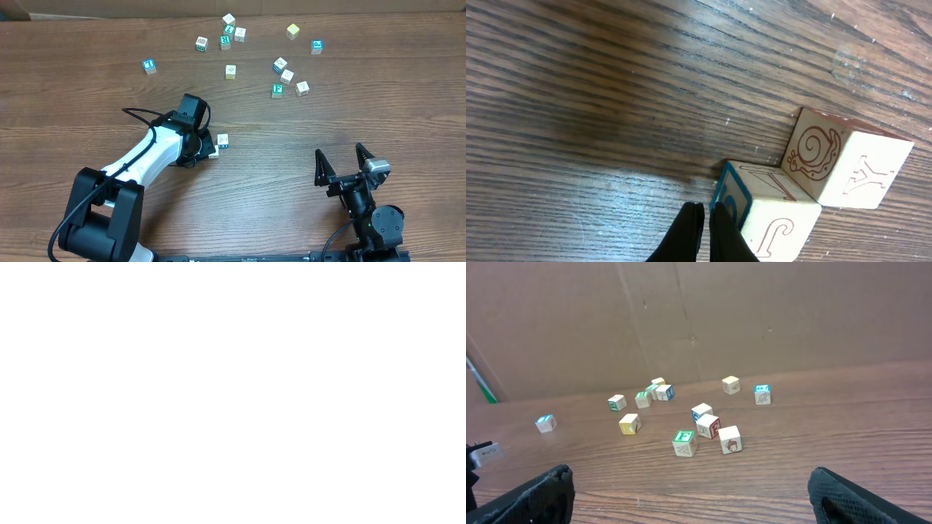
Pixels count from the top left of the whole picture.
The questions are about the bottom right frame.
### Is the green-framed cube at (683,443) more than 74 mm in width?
No.

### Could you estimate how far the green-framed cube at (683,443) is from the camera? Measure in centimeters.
That's 37.8 cm.

